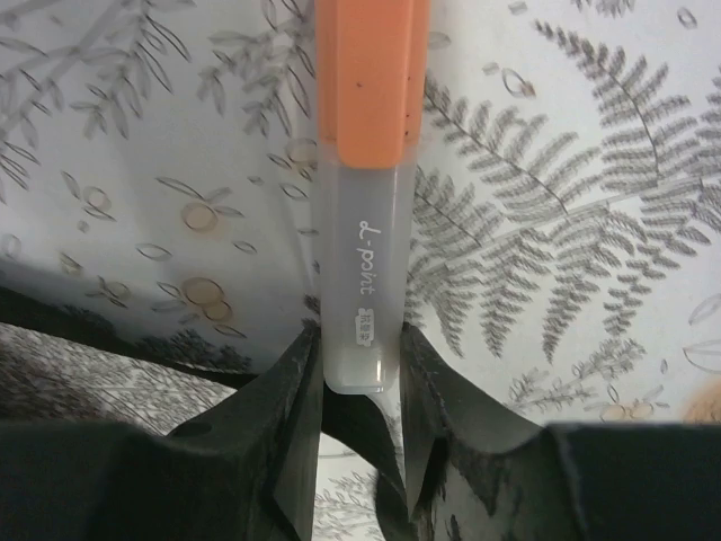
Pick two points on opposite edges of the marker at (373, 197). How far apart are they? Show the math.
Real span ~ 2.3 cm
Edge pixels: (321, 197), (412, 197)
Span in pixels = 412 - 321 = 91 px
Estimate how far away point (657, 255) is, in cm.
14.3
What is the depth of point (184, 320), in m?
0.148
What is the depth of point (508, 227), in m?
0.136
